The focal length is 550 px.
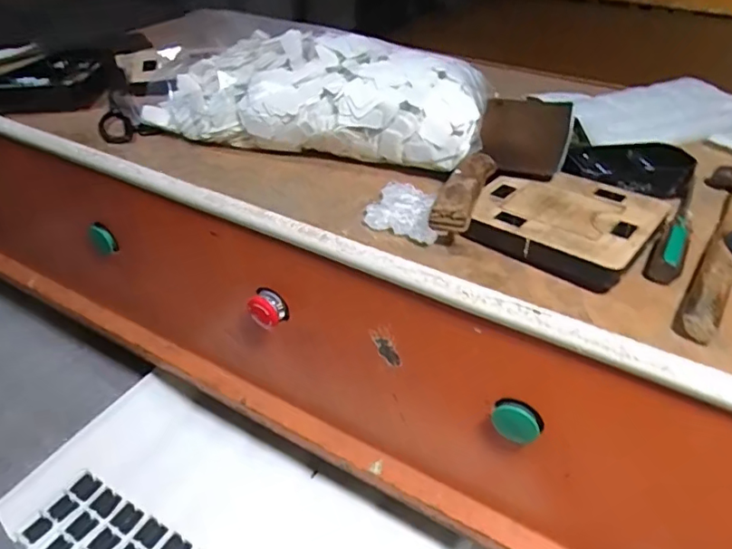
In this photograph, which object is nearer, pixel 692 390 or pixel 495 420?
pixel 692 390

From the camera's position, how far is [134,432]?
2.395 ft

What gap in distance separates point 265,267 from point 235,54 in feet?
0.917

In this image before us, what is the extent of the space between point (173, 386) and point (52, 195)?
29.8 cm

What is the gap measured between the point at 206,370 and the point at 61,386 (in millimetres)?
294

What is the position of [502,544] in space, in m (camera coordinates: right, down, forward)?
(0.135, 0.268, 0.541)

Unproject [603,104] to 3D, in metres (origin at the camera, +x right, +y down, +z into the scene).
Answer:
(0.295, -0.211, 0.678)

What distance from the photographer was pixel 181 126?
2.029 feet

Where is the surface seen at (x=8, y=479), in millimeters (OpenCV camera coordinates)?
(-446, 256, 681)

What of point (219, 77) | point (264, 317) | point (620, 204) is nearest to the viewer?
point (620, 204)

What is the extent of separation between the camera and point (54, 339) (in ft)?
2.947

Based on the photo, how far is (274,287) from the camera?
555 mm

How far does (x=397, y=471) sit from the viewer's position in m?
0.589

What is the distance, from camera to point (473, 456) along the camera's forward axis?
517 mm

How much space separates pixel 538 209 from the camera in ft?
1.556

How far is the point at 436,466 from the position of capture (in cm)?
55.5

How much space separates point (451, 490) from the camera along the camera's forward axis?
1.828ft

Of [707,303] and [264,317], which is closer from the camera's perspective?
[707,303]

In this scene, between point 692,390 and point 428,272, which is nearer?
point 692,390

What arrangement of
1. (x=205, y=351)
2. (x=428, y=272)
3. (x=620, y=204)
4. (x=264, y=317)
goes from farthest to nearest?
1. (x=205, y=351)
2. (x=264, y=317)
3. (x=620, y=204)
4. (x=428, y=272)

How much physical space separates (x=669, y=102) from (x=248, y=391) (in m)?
0.652

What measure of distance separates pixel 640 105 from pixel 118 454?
2.651ft

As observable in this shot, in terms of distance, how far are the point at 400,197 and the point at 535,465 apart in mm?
271
